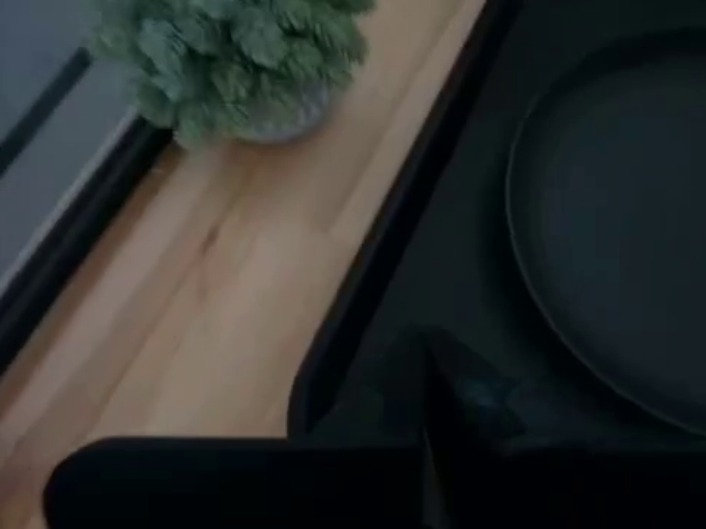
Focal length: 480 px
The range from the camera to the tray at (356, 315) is 0.275 m.
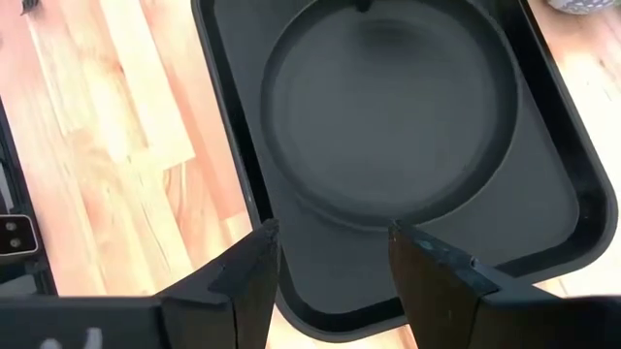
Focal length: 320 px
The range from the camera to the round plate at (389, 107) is 0.345 m.
